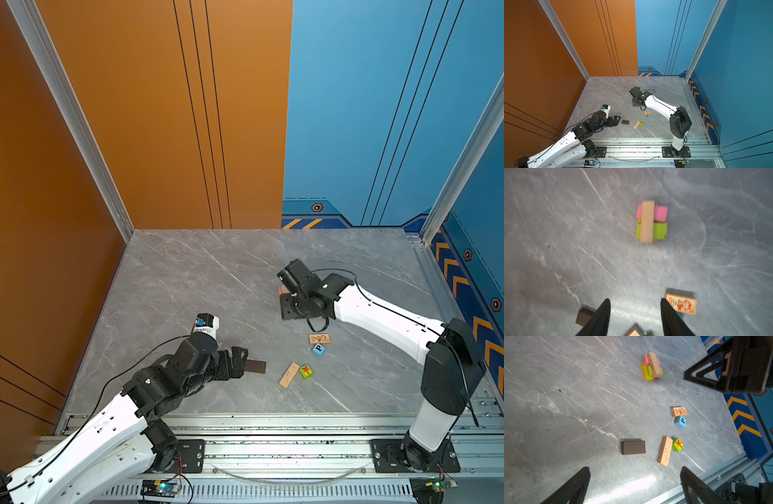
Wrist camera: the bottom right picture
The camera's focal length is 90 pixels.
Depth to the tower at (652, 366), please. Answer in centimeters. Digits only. 29.7
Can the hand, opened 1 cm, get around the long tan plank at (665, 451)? No
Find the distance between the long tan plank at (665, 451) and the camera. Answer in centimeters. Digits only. 26.7
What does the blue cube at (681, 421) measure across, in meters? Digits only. 0.037
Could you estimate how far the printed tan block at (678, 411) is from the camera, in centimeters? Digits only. 33.1
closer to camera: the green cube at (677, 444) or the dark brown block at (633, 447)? dark brown block
